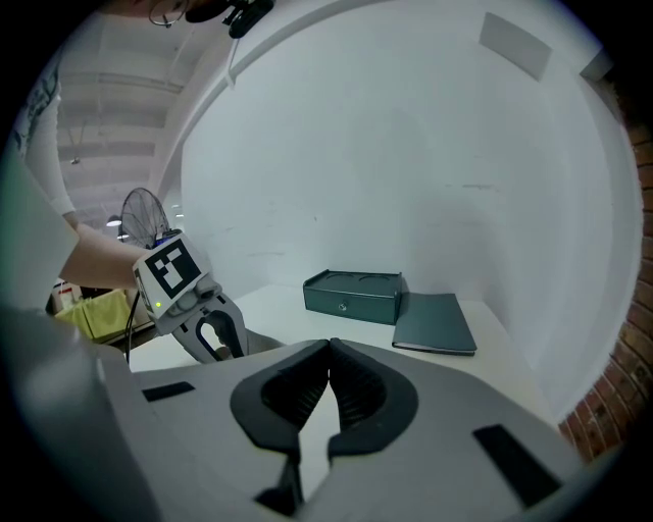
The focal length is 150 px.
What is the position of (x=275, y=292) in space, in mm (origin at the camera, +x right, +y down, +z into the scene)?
(-217, 132, 628)

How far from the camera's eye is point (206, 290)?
174mm

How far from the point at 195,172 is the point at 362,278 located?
60.70 inches

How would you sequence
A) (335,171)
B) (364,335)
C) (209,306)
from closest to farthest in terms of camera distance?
(209,306) → (364,335) → (335,171)

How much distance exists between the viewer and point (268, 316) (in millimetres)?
443

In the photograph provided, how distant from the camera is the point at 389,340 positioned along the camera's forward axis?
288mm

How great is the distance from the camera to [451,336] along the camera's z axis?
0.24 metres

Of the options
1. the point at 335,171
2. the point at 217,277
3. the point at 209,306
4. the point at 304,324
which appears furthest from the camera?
the point at 217,277

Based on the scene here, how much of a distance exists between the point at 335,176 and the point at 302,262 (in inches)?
13.43

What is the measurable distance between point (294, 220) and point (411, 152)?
46.1 centimetres

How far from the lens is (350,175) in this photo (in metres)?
0.45

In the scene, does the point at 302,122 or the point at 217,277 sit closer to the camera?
the point at 302,122

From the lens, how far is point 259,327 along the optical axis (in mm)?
386

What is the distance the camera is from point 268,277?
731 millimetres

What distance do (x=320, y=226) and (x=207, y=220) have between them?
961 millimetres

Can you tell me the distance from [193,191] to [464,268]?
1.80 meters

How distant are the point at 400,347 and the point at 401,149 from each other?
0.50 metres

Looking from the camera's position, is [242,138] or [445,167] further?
[242,138]

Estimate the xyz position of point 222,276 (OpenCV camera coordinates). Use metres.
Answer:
(-0.746, 0.113, 0.979)

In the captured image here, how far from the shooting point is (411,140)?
1.123 ft

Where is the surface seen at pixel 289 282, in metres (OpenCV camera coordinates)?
(-0.170, 0.098, 0.673)

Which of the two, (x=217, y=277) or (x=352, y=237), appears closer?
(x=352, y=237)

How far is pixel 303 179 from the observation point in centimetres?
52.9
